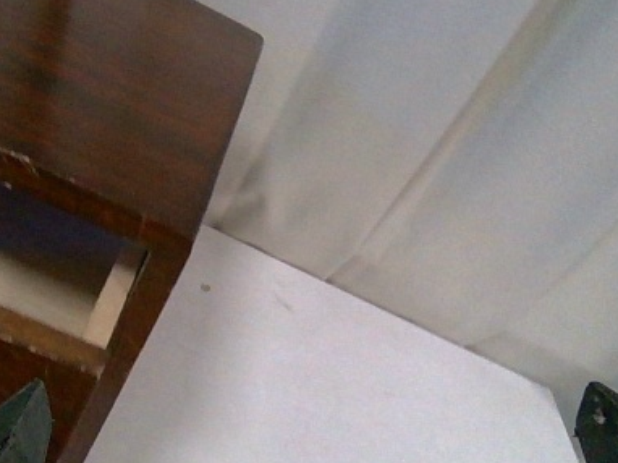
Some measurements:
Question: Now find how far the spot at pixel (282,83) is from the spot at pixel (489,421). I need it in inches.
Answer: ~14.2 inches

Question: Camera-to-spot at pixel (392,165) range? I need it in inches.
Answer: ~21.7 inches

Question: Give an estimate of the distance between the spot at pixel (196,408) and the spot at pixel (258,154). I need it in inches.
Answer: ~9.1 inches

